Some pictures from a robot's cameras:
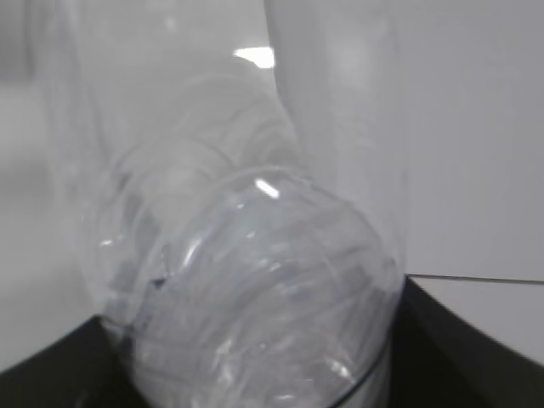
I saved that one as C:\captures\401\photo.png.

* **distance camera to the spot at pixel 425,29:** 302 millimetres
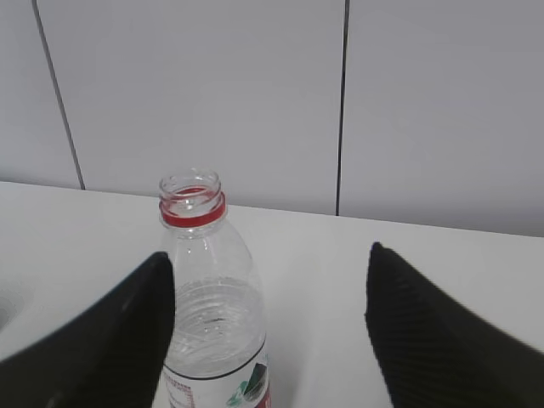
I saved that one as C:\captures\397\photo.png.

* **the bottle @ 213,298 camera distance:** 208 millimetres
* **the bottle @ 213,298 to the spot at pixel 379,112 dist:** 372 millimetres
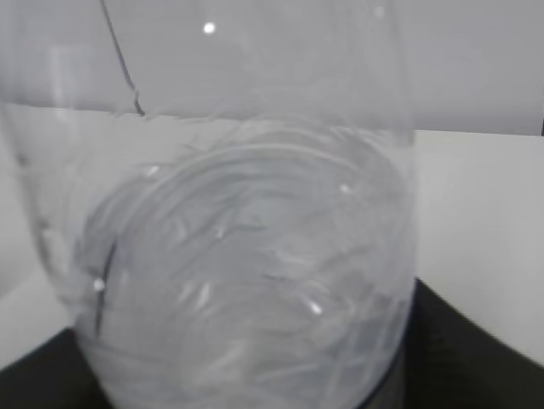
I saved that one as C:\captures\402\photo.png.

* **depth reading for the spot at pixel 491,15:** 321 millimetres
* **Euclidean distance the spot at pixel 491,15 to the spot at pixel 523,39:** 28 millimetres
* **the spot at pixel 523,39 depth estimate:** 322 millimetres
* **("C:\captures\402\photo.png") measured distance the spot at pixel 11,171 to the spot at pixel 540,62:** 482 millimetres
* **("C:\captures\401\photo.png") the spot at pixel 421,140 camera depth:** 318 millimetres
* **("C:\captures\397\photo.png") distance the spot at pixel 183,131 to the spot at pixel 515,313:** 456 millimetres
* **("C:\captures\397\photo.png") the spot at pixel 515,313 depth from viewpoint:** 413 millimetres
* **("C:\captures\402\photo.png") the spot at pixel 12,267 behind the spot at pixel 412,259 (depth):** 74 millimetres
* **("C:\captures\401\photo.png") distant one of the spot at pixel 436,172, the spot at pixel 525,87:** the spot at pixel 436,172
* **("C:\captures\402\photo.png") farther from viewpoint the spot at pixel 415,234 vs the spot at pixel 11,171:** the spot at pixel 11,171
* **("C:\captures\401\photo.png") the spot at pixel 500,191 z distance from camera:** 292 millimetres
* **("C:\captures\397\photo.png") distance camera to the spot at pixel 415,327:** 90 millimetres
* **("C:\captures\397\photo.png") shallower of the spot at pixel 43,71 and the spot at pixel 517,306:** the spot at pixel 517,306
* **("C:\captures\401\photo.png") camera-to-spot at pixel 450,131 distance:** 304 millimetres
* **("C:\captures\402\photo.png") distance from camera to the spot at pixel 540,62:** 325 millimetres
